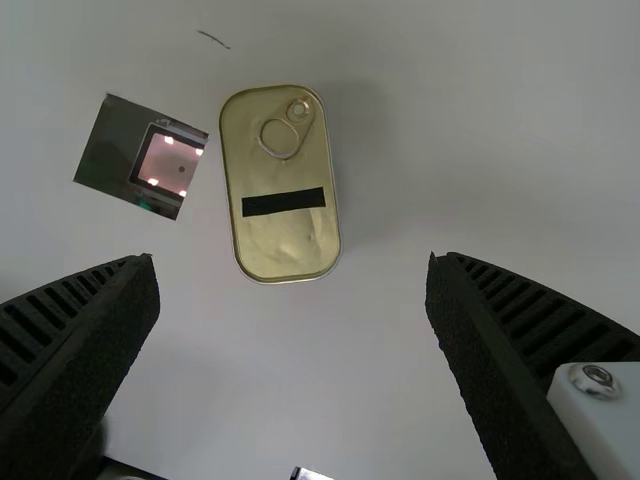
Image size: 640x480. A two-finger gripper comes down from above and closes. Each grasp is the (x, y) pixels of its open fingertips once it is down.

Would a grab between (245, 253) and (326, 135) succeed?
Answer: No

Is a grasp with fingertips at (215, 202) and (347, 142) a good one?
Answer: Yes

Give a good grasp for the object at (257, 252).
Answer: [[218, 199], [351, 181]]

